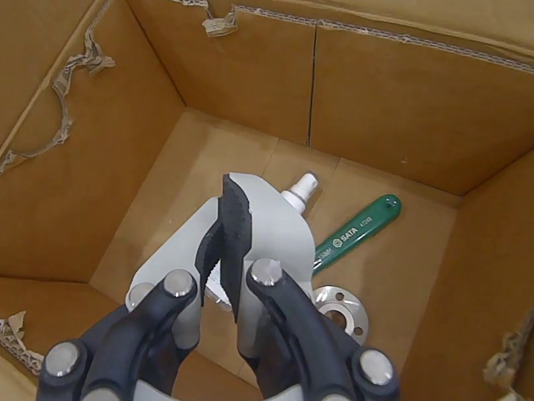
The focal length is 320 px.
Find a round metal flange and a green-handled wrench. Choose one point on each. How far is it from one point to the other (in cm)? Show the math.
Round metal flange: pixel (339, 305), depth ≈ 25.8 cm
Green-handled wrench: pixel (383, 210), depth ≈ 27.2 cm
Gap across the image ≈ 8.9 cm
Depth gap = 27.2 - 25.8 = 1.4 cm
Total distance = sqrt(gap across the image^2 + depth gap^2) = sqrt(8.9^2 + 1.4^2) = 9.0 cm
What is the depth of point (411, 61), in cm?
16.5
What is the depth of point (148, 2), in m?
0.225
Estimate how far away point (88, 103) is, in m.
0.240
